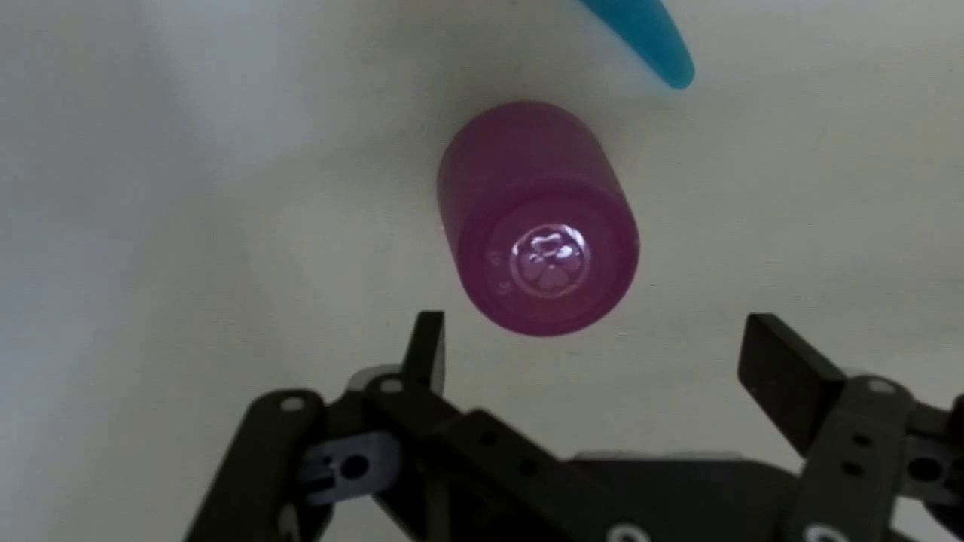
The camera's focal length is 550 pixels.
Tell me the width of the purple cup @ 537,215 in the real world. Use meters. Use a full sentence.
The purple cup @ 537,215 is roughly 0.052 meters across.
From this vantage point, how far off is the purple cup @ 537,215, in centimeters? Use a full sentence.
The purple cup @ 537,215 has a depth from the camera of 15.4 centimeters.
